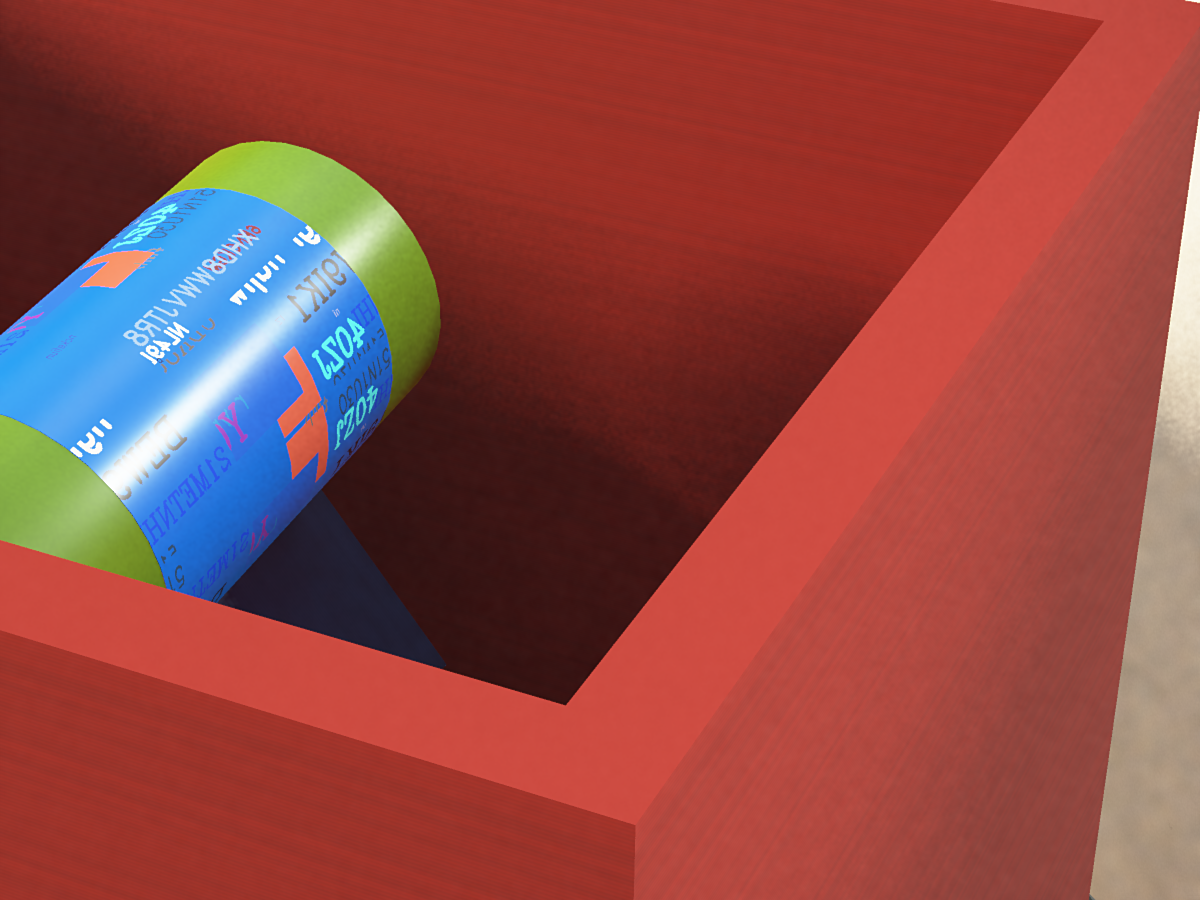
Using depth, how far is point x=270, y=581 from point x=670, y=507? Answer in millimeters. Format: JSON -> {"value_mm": 70}
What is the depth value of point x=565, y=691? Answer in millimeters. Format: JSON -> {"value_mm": 485}
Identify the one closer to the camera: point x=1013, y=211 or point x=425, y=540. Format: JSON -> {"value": "point x=1013, y=211"}
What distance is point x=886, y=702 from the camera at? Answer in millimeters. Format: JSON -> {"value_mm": 303}
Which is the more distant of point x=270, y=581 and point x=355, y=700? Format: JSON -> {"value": "point x=270, y=581"}
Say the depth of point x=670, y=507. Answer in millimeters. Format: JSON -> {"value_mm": 455}
